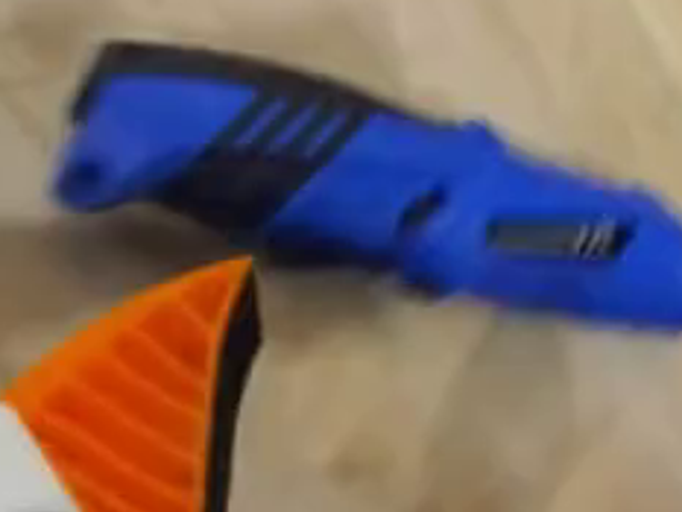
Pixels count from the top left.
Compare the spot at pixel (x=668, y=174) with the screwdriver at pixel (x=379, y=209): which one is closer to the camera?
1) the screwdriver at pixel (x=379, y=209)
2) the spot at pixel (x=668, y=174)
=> 1)
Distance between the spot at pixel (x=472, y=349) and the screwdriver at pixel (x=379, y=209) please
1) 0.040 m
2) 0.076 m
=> 2)
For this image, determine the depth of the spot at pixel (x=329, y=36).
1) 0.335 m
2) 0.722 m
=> 1)
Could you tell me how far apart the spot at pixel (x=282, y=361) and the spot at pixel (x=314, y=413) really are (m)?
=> 0.019 m
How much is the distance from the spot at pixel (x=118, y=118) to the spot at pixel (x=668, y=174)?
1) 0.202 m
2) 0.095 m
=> 1)
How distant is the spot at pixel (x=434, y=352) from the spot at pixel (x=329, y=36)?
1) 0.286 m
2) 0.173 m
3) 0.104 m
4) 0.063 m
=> 3)
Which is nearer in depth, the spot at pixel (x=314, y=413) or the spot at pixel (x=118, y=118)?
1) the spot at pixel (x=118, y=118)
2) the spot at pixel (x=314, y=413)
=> 1)
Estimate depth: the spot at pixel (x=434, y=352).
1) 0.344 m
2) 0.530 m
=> 1)
